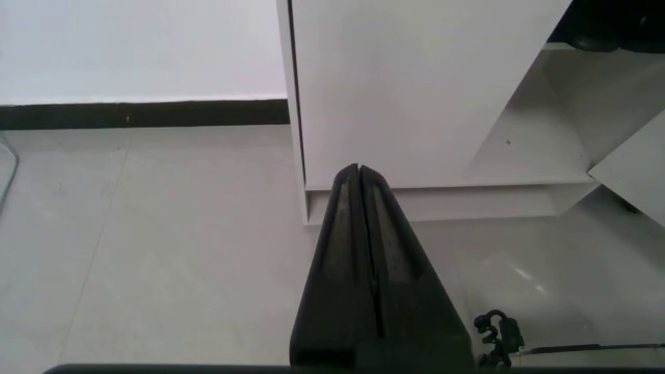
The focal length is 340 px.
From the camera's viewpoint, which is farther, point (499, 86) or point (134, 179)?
point (134, 179)

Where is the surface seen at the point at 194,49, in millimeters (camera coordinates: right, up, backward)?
(-216, 228, -552)

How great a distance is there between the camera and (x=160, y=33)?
1.733 ft

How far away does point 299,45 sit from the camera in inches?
11.51

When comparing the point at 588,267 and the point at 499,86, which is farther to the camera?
the point at 588,267

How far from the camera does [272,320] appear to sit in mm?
504

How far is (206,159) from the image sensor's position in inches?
25.40

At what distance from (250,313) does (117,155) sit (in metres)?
0.399

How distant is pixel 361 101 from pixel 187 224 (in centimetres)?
38.4

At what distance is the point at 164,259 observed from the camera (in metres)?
0.546

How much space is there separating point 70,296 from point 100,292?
42 mm

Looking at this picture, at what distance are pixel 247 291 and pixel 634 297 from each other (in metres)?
0.620

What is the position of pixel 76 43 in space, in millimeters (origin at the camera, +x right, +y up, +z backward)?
(-394, 231, -534)

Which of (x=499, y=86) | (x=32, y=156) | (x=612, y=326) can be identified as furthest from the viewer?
(x=32, y=156)

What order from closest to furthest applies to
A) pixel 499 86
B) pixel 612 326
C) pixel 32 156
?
pixel 499 86 → pixel 612 326 → pixel 32 156

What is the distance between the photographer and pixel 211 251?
0.555 m

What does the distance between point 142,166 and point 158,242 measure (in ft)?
0.532

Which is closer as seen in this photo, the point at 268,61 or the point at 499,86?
the point at 499,86

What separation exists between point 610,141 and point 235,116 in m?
0.606

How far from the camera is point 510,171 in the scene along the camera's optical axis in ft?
1.625

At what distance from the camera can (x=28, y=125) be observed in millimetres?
651

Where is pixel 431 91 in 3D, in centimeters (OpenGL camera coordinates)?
(10.5, 10.0, -34.5)

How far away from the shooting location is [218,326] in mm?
496
